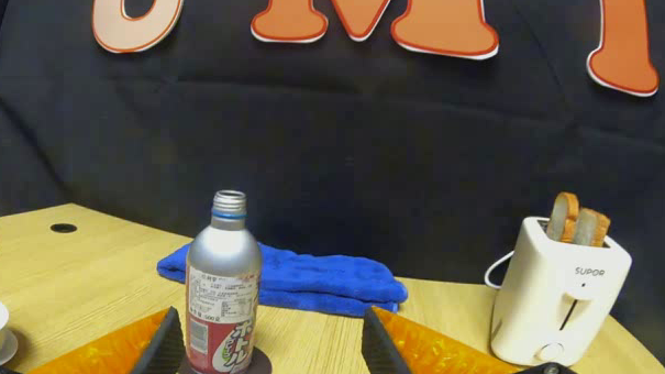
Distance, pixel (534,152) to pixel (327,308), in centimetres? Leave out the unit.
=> 39.2
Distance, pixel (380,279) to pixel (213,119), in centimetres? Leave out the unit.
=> 37.6
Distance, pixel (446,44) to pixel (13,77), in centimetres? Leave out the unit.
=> 85.6
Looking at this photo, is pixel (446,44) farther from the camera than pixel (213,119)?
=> No
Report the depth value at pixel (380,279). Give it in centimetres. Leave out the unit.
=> 48.3
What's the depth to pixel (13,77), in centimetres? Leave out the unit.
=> 49.6
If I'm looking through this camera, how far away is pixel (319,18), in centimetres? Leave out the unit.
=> 45.2
